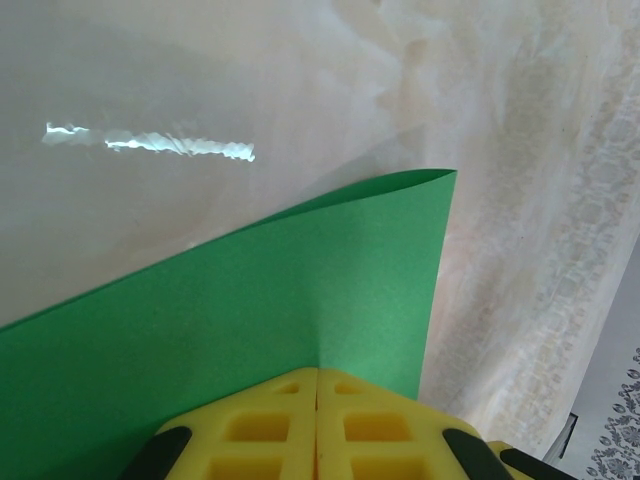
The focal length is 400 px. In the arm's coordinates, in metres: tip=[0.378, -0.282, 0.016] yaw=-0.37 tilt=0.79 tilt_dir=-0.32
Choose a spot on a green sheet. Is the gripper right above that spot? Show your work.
Green sheet: pixel (325, 284)
Where the gripper would land: (316, 386)
Error right in the picture ≈ 0.001 m
Error up in the picture ≈ 0.028 m
Picture right, in the arm's axes = (cos(yaw), sin(yaw)) = (cos(-0.37), sin(-0.37)) = (0.932, -0.362)
Picture up, in the arm's axes = (-sin(yaw), cos(yaw)) = (0.362, 0.932)
Move = error right × picture right + error up × picture up = 0.001 × (0.932, -0.362) + 0.028 × (0.362, 0.932) = (0.011, 0.026) m
Target = tip + move = (0.378, -0.282) + (0.011, 0.026) = (0.389, -0.256) m
Length of the move = √(0.011² + 0.026²) = 0.028 m
Lined up (within 0.02 m)? 0.028 ≥ 0.02, so no
